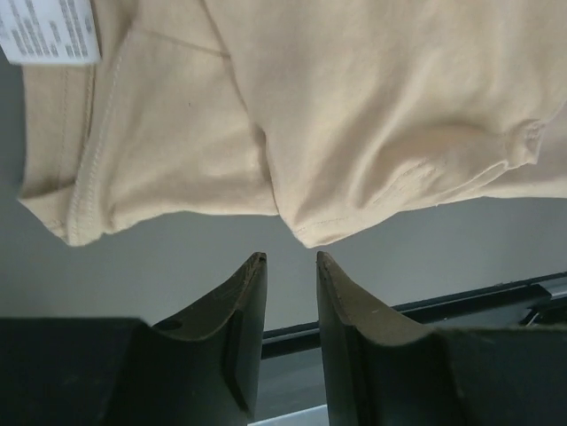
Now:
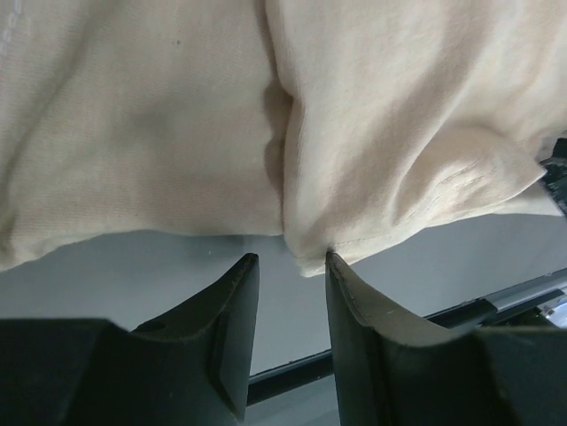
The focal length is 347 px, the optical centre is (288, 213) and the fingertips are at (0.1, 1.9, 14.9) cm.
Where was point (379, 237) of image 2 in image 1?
[352, 218]
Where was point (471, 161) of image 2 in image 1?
[425, 157]
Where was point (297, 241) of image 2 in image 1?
[290, 220]
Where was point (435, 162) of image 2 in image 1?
[394, 159]
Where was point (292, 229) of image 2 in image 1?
[284, 212]
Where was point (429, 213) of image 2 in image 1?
[397, 199]
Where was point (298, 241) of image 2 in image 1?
[291, 220]
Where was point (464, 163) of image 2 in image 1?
[419, 159]
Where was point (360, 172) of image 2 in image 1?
[328, 169]
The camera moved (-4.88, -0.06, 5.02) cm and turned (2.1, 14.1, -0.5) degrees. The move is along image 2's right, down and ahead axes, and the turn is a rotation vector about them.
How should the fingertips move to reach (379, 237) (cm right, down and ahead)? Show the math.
In image 1: (352, 218)
Lens distortion: small
With the camera's turn undone = (352, 218) rotated by (-2.1, -14.1, 0.5) degrees = (266, 231)
Shift in x = 266 - 379 = -113 px
Pixels from centre = 266 - 288 = -22 px
Depth = (focal length · move right - pixels from centre · move ahead) / shift = (347 · (-4.88) - (-22) · 5.02) / (-113) = (-1693.36 - (-110.44)) / (-113) = -1582.92 / (-113) = 14.0 cm
Right of the camera = (x - centre x) · depth / focal length = (379 - 288) · 14.0 / 347 = 3.7 cm
Down from the camera = (y - centre y) · depth / focal length = (237 - 213) · 14.0 / 347 = 1.0 cm
From the fingertips = (right, down, depth) - fingertips = (3.7, 1.0, 14.0) - (0.1, 1.9, 14.9) = (3.6, -0.9, -0.9) cm
Would the fingertips close on that exact spot? maybe
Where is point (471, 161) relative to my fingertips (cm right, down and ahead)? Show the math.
In image 1: (425, 157)
Lens distortion: small
With the camera's turn undone = (425, 157) rotated by (-2.1, -14.1, 0.5) degrees = (333, 174)
Shift in x = 333 - 471 = -138 px
Pixels from centre = 333 - 288 = 45 px
Depth = (focal length · move right - pixels from centre · move ahead) / shift = (347 · (-4.88) - 45 · 5.02) / (-138) = (-1693.36 - 225.9) / (-138) = -1919.26 / (-138) = 13.9 cm
Right of the camera = (x - centre x) · depth / focal length = (471 - 288) · 13.9 / 347 = 7.3 cm
Down from the camera = (y - centre y) · depth / focal length = (161 - 213) · 13.9 / 347 = -2.1 cm
From the fingertips = (right, down, depth) - fingertips = (7.3, -2.1, 13.9) - (0.1, 1.9, 14.9) = (7.2, -4.0, -1.0) cm
Would the fingertips close on that exact spot? no
